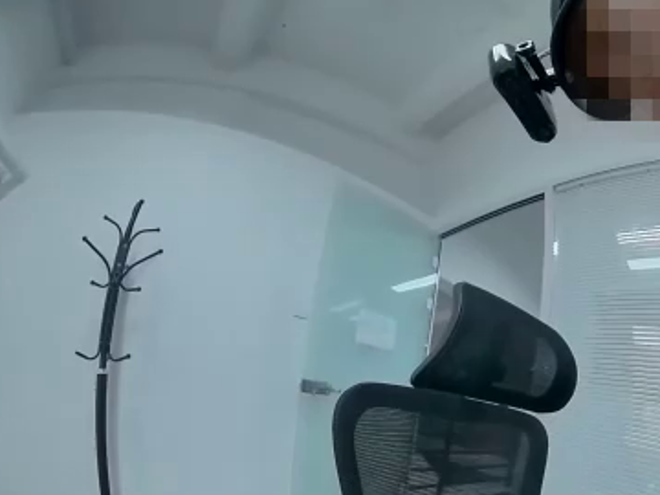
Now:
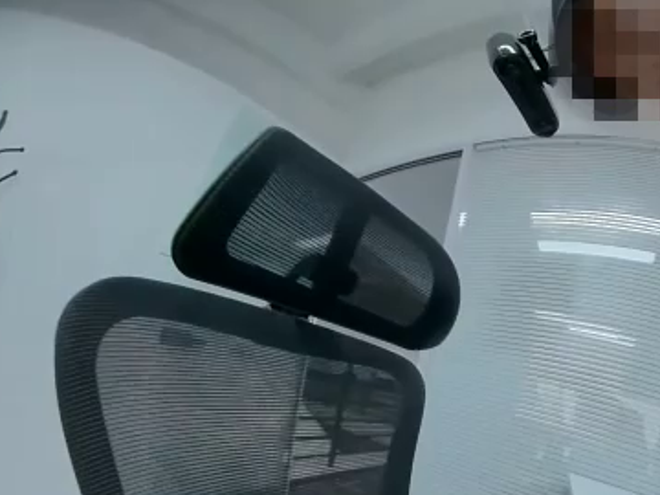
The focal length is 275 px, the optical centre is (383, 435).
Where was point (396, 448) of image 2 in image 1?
[523, 490]
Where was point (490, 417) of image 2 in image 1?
[599, 451]
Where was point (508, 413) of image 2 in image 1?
[616, 447]
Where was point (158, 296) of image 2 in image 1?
[386, 393]
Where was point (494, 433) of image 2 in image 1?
[603, 467]
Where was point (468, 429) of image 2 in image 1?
[578, 464]
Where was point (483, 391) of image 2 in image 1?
[591, 427]
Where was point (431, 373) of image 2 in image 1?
hidden
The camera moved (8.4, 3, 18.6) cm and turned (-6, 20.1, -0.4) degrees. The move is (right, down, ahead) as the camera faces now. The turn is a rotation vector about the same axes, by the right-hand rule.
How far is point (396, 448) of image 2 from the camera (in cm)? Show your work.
Match in image 1: (523, 490)
Lens distortion: too large to triangulate
Estimated depth ≈ 51.5 cm
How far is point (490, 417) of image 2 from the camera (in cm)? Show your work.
Match in image 1: (599, 451)
Lens distortion: too large to triangulate
Estimated depth ≈ 110.2 cm
